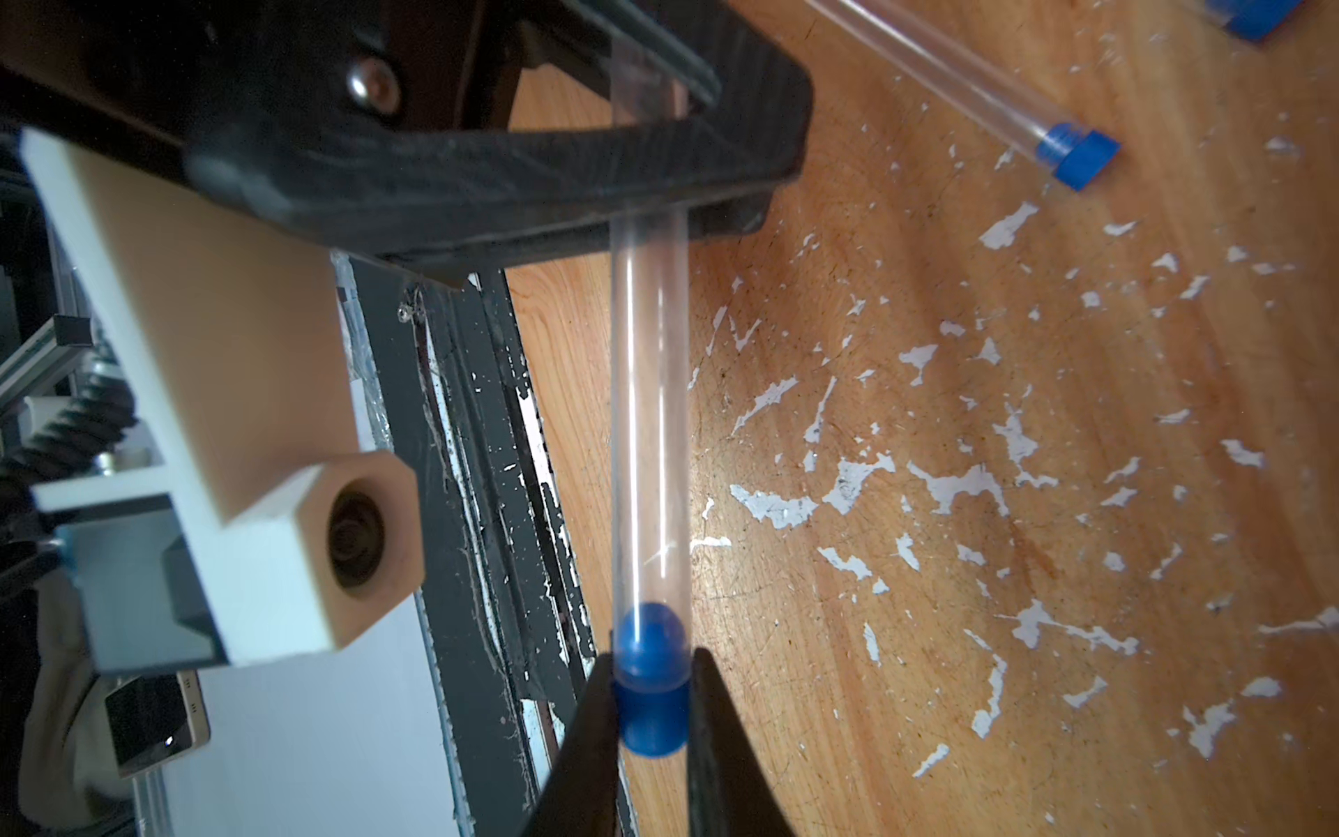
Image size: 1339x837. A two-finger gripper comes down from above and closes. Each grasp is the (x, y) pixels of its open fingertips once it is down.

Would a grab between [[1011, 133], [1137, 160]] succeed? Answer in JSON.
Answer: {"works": true}

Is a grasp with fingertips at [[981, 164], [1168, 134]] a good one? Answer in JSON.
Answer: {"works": true}

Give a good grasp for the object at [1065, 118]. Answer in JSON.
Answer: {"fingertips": [[988, 163], [1156, 155]]}

